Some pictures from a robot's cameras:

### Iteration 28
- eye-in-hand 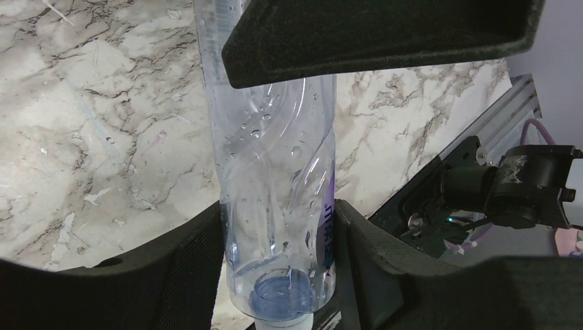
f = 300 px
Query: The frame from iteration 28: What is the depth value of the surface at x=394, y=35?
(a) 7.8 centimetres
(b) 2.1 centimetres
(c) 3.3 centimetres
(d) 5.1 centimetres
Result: a

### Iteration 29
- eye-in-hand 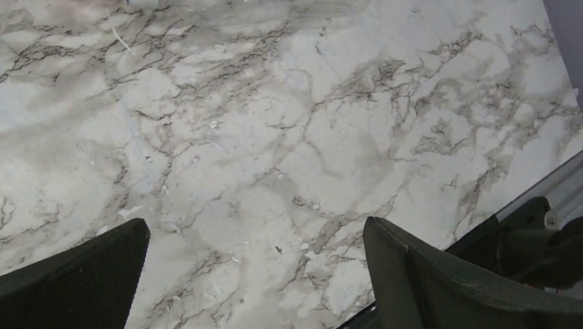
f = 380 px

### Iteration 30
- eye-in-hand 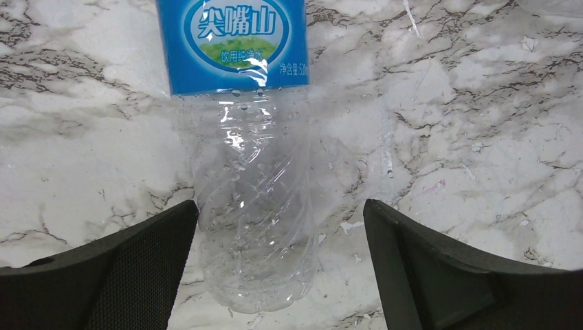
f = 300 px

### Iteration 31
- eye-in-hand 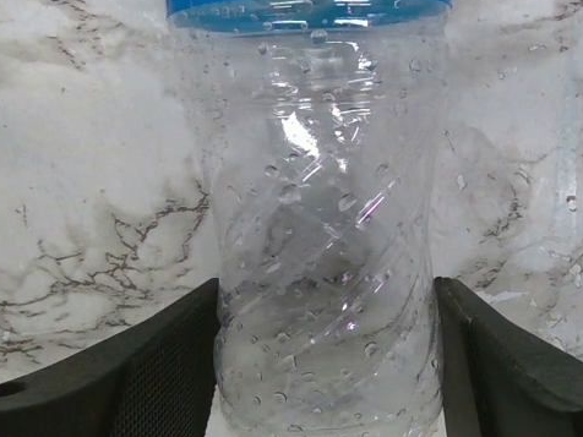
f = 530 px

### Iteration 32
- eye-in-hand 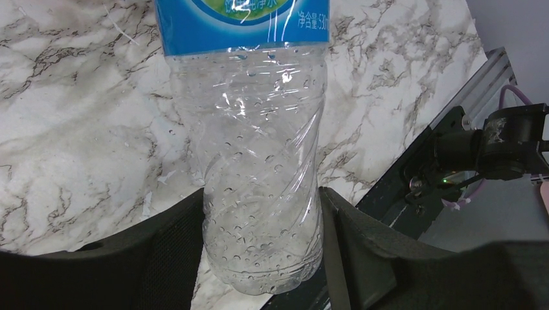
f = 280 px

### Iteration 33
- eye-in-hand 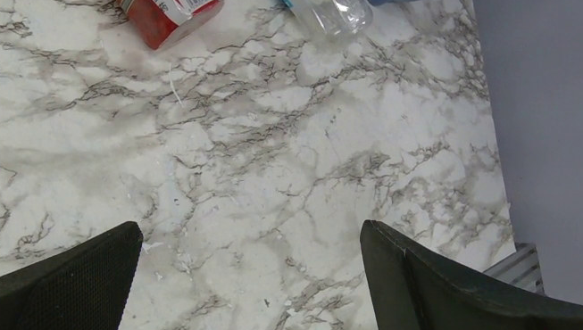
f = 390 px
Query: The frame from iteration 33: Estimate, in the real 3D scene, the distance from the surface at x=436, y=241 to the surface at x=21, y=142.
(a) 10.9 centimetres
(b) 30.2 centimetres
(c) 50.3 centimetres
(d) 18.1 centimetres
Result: c
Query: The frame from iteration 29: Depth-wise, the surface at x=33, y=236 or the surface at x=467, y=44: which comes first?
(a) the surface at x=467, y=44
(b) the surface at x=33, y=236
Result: b
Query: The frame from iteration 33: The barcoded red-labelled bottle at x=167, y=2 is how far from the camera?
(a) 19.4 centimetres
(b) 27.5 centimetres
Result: b
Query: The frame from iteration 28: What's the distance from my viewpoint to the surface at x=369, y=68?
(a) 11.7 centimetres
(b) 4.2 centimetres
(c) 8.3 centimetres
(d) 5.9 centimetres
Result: c
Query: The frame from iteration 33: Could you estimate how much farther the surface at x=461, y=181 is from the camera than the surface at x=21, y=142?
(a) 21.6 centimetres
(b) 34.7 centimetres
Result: b
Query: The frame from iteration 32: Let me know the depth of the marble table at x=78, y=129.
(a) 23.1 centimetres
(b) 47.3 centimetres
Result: a
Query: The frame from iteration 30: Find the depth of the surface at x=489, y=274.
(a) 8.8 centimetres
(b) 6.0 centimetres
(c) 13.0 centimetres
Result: b
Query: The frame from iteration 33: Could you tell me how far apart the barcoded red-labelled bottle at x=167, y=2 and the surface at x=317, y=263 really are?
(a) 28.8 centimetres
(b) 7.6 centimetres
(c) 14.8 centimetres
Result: a
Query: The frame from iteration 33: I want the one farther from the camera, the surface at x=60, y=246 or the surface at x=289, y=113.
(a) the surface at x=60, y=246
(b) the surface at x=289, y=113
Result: b
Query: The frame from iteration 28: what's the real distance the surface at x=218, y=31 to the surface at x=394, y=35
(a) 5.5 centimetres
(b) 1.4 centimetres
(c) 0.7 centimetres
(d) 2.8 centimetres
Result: a
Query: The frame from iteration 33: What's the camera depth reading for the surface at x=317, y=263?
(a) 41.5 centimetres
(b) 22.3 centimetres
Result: a
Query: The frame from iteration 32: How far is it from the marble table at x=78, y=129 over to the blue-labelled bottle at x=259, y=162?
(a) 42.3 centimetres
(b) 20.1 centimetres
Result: b
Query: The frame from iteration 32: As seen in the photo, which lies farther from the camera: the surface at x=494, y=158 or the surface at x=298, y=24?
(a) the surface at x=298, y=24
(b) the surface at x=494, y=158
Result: b
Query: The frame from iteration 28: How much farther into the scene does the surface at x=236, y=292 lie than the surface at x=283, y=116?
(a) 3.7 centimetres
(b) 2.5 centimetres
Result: b
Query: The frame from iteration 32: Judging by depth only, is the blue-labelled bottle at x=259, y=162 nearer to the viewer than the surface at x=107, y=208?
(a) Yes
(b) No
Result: a
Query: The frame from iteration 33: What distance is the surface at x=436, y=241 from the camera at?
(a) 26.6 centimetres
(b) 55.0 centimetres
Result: b
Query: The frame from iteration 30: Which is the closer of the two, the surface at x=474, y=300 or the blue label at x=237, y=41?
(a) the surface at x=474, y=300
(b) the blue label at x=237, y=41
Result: a
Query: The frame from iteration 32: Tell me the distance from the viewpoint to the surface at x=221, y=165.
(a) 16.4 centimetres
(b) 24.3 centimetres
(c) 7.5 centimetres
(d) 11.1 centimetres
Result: d
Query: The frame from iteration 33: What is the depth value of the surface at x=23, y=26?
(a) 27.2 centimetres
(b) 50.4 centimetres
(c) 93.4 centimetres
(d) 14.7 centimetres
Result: a
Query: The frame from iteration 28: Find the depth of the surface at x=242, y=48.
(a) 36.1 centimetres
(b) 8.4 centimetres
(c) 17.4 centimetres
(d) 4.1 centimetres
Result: b
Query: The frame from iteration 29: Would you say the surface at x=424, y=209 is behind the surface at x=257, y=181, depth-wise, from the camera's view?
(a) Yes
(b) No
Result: a
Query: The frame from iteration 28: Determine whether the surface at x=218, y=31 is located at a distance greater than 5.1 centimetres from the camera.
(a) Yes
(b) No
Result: a
